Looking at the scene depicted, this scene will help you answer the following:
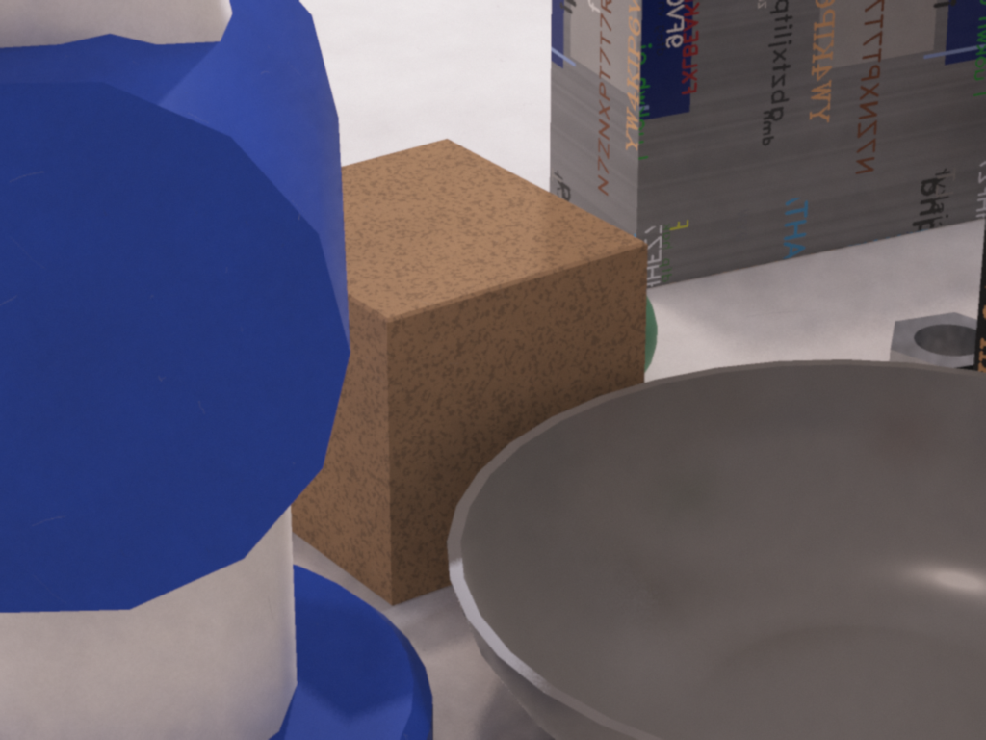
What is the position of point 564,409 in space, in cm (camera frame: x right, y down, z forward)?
(1.8, 1.0, 73.5)

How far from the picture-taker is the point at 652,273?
2.922 feet

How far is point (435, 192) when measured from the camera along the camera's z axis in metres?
0.760

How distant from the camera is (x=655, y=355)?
0.852 metres

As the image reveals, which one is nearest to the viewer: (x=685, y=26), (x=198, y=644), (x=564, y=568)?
(x=198, y=644)

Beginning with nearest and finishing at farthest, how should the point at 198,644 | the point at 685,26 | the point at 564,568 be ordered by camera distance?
the point at 198,644 < the point at 564,568 < the point at 685,26

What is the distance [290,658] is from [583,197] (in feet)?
1.047

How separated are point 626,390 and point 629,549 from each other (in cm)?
4.0

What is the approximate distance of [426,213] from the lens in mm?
747

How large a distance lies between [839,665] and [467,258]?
13.2 centimetres

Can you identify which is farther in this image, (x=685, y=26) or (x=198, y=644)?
(x=685, y=26)

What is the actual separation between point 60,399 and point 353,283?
0.185 metres

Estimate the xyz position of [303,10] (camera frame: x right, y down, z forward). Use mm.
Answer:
(-39, -75, 620)

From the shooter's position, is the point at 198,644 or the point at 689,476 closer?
the point at 198,644

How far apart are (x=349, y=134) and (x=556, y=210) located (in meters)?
0.267

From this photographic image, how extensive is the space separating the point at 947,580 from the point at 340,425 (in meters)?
0.152

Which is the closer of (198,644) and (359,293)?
(198,644)

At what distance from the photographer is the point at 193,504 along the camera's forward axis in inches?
21.36

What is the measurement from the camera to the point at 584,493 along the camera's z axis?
71.5 cm

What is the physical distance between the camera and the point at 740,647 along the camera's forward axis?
2.300 ft

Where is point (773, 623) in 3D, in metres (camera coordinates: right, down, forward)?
(0.067, 0.061, 0.710)

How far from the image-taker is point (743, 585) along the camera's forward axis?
720mm

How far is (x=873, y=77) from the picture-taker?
89.8 centimetres
